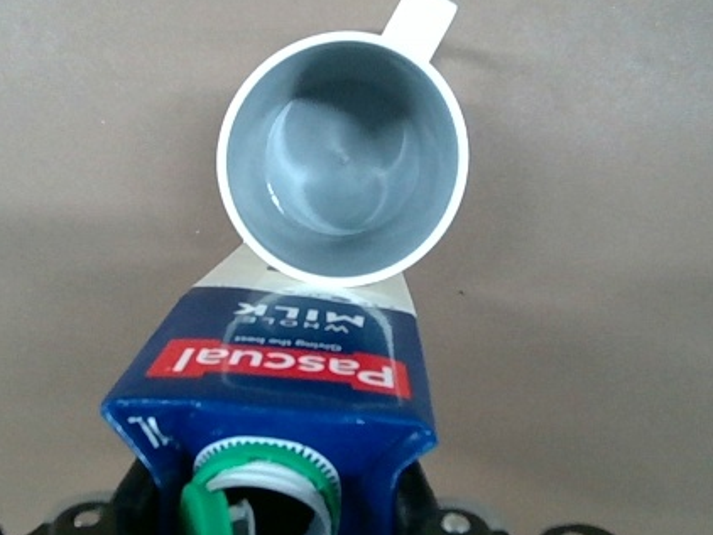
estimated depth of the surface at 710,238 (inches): 12.4
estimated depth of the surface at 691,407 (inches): 13.0
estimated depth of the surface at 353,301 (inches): 7.6
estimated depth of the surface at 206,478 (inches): 5.0
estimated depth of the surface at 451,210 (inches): 8.7
